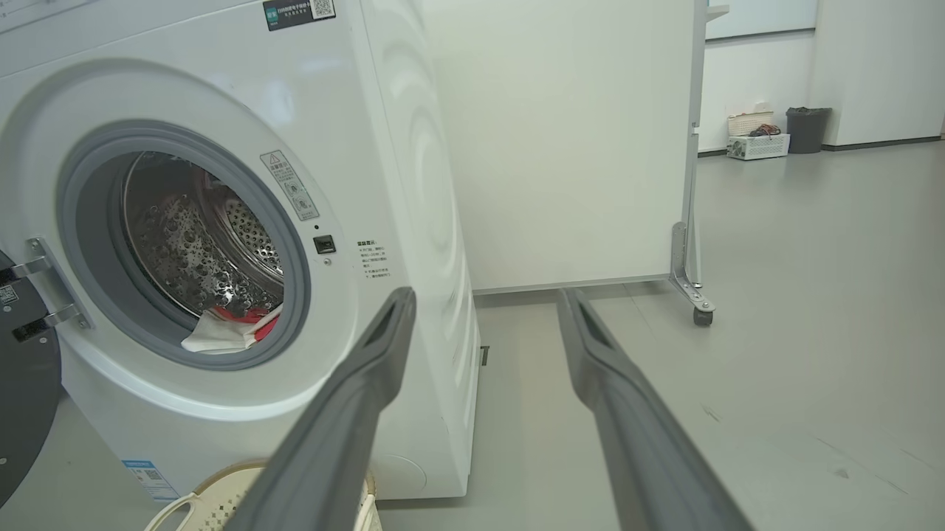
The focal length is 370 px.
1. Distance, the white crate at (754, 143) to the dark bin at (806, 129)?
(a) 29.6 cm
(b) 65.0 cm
(a) 29.6 cm
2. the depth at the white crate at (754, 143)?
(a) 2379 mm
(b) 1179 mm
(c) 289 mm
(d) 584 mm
(a) 2379 mm
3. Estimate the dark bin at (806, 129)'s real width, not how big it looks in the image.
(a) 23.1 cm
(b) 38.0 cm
(a) 23.1 cm
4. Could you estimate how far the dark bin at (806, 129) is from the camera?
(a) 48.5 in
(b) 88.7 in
(b) 88.7 in
